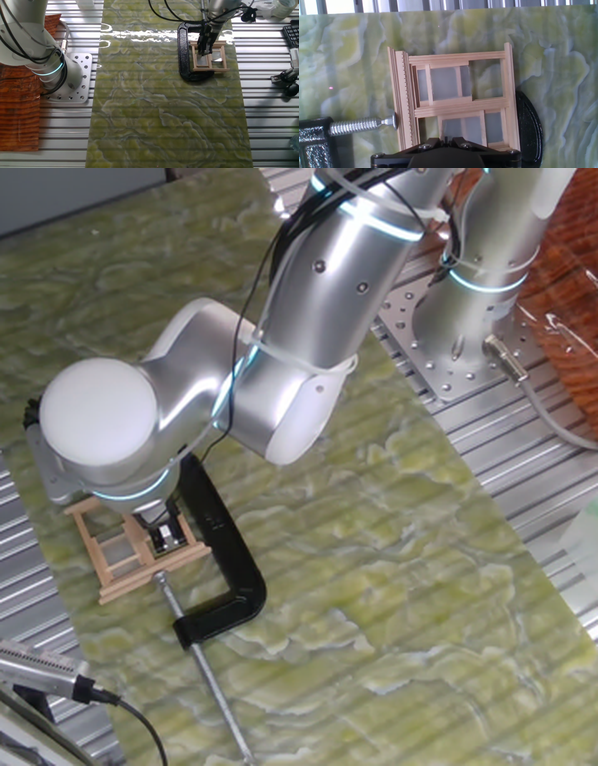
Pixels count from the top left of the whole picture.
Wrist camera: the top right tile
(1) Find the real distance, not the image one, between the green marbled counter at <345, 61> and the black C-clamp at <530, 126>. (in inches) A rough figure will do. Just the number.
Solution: 10
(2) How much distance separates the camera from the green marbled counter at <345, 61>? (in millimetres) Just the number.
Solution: 250
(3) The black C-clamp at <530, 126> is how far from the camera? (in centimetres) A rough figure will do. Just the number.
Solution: 28
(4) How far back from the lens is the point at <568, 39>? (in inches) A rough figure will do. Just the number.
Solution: 12
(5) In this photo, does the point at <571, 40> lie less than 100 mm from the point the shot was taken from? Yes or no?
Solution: No
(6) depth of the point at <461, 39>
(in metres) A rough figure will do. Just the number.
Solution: 0.27
